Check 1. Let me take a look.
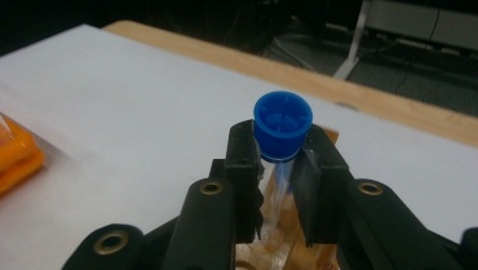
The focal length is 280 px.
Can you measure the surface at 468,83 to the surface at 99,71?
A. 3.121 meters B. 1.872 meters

B

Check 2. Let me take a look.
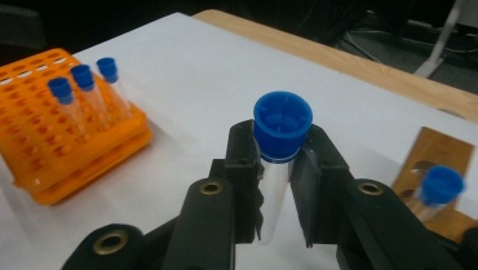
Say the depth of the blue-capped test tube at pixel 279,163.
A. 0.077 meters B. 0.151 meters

A

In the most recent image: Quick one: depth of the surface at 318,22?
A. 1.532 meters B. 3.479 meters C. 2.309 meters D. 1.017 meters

A

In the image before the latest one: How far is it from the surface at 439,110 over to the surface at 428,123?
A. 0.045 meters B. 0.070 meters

A

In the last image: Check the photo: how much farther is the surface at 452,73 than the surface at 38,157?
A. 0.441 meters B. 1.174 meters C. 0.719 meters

B

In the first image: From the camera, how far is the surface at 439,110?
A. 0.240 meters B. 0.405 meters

B

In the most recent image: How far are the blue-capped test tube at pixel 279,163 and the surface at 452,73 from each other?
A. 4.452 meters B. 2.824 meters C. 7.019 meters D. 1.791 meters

D

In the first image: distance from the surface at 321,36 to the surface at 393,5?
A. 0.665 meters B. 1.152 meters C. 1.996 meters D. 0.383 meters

D

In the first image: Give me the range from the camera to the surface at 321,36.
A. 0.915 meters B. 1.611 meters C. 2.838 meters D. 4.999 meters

B

